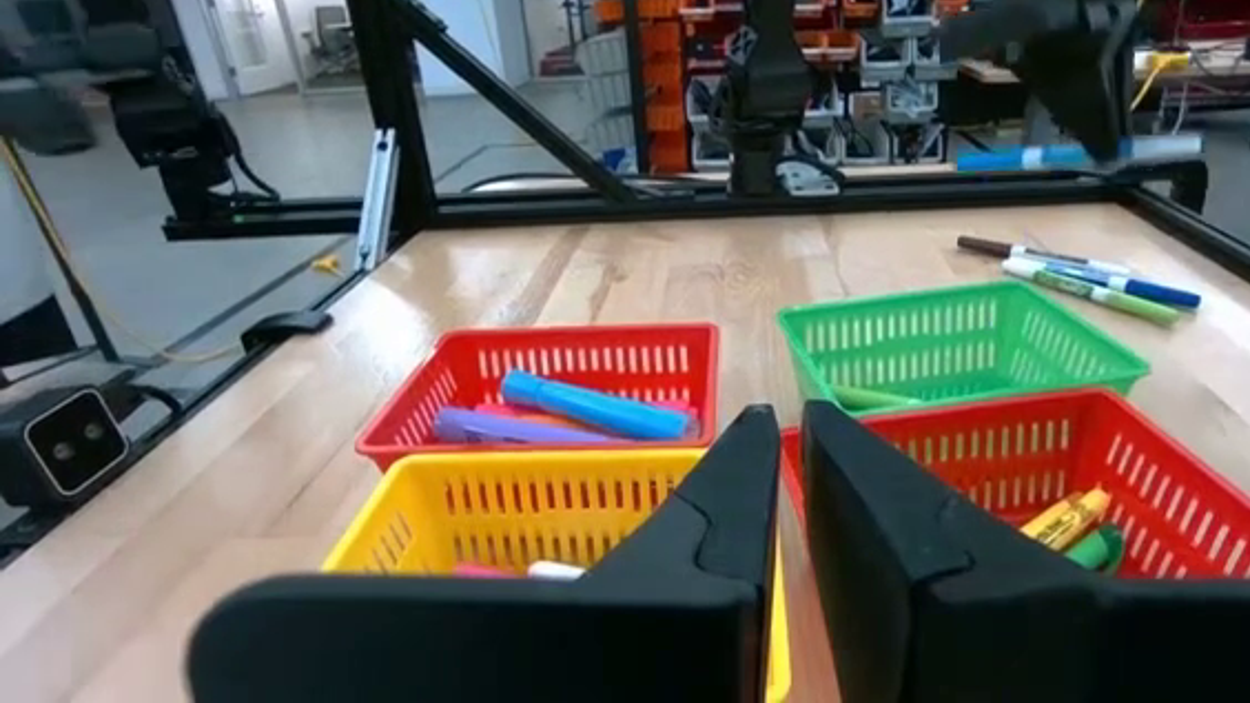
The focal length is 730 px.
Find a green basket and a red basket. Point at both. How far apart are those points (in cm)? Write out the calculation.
Green basket: pixel (978, 340), depth ≈ 42.7 cm
Red basket: pixel (1031, 449), depth ≈ 32.2 cm
Gap in the image plane ≈ 4.6 cm
Depth gap = 42.7 - 32.2 = 10.5 cm
Distance = √(gap in the image plane² + depth gap²) = √(4.6² + 10.5²) = 11.5 cm
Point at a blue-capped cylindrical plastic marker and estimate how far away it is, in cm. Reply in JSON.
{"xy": [612, 413], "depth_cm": 36.1}
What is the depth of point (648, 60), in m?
2.66
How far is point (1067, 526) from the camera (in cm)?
29.8
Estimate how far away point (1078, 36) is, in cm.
34.5
